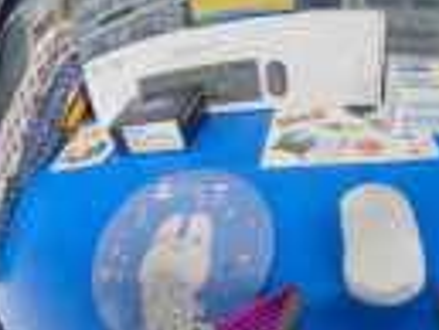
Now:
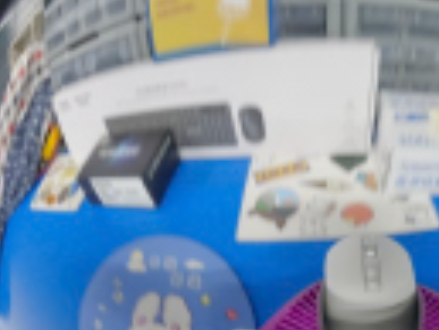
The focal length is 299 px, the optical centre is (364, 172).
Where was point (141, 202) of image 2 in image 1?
[171, 145]
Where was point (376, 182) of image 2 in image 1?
[384, 125]
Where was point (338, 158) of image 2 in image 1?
[351, 108]
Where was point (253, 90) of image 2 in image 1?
[279, 49]
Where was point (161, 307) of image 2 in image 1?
[185, 224]
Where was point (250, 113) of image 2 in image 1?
[275, 68]
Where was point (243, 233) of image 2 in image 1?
[266, 162]
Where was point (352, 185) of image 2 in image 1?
[363, 127]
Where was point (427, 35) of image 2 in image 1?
[426, 7]
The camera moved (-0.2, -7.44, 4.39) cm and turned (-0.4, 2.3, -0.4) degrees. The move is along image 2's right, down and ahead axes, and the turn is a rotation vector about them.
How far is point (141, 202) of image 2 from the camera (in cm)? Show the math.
In image 1: (171, 145)
Lens distortion: too large to triangulate
Depth ~ 27.7 cm
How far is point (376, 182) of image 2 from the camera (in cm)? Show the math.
In image 1: (384, 125)
Lens distortion: small
With the camera's turn undone = (384, 125) rotated by (0.4, -2.3, 0.4) degrees = (372, 123)
Disparity in y = 123 - 182 = -59 px
Pixels from centre = 123 - 172 = -49 px
Depth = (focal length * move down - pixels from centre * move ahead) / disparity = (299 * (-7.44) - (-49) * 4.39) / (-59) = (-2224.56 - (-215.11)) / (-59) = -2009.45 / (-59) = 34.1 cm
